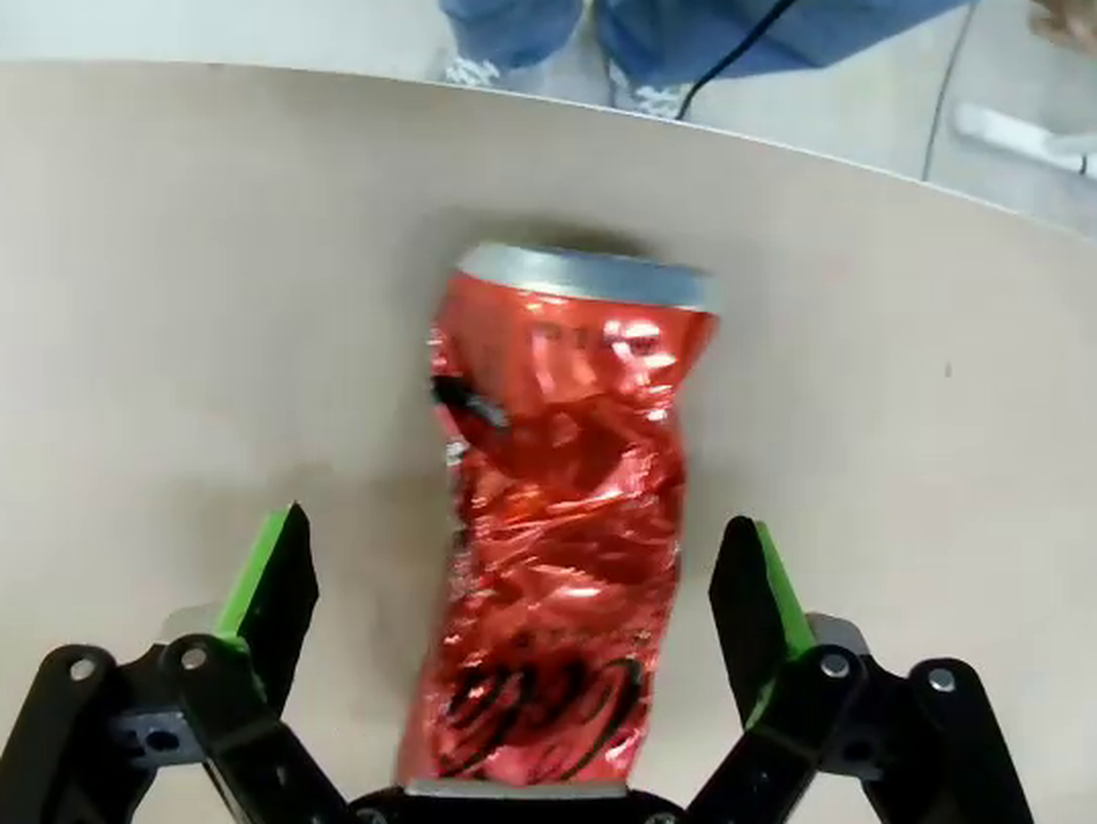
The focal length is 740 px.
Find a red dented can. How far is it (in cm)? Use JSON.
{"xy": [565, 349], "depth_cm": 11.8}
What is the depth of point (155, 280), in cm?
13.0
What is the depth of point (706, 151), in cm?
14.5
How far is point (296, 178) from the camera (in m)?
0.13
